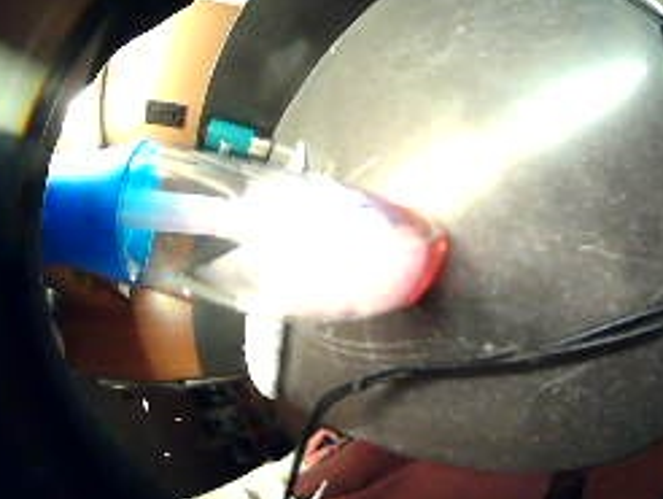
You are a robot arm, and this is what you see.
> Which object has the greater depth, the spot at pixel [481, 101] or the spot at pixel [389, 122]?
spot at pixel [389, 122]
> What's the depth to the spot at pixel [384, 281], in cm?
9
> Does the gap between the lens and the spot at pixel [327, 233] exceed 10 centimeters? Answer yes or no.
no
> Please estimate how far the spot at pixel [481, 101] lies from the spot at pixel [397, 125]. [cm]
8
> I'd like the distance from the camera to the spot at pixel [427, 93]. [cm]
14
